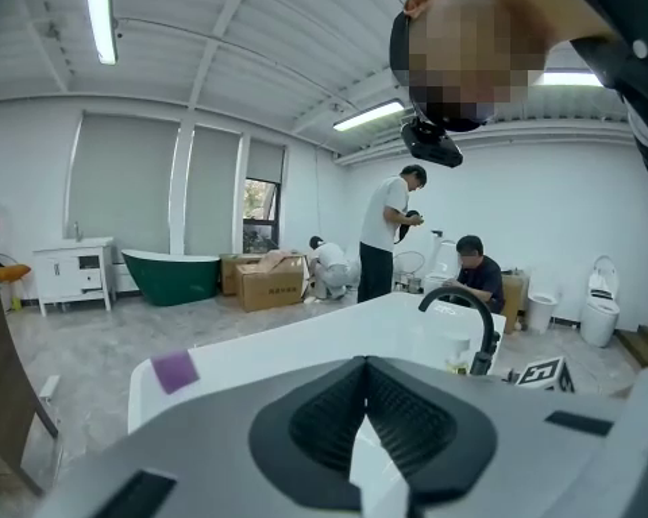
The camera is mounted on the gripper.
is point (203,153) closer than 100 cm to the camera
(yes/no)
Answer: No.
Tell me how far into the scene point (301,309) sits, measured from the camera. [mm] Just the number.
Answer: 2526
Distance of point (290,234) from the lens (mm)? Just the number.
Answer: 4090
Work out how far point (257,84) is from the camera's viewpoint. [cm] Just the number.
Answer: 226.9
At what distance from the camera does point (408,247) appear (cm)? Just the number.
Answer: 349.9
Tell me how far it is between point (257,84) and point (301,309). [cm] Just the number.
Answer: 308.0
